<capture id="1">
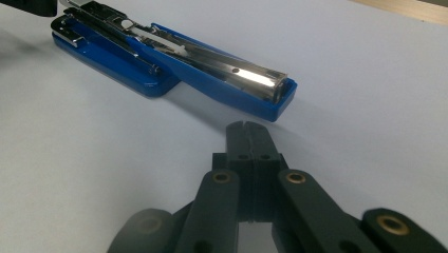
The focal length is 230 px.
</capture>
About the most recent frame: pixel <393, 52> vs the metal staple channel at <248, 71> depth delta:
7.2 cm
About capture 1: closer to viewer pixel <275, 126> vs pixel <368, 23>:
pixel <275, 126>
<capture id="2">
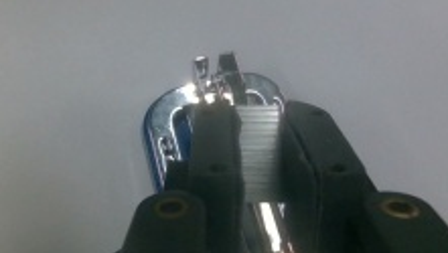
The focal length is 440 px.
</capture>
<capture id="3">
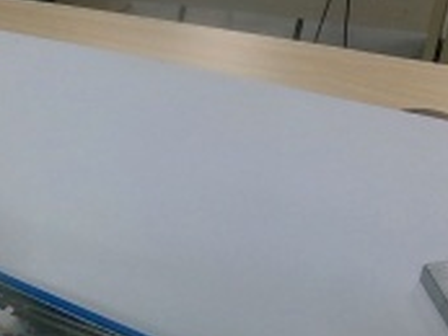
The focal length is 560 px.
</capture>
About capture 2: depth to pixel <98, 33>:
19.5 cm
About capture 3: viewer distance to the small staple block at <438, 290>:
19.3 cm
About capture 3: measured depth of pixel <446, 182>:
24.6 cm
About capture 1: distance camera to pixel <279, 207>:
7.1 cm
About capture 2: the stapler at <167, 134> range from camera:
16.0 cm
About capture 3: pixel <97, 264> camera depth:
21.0 cm
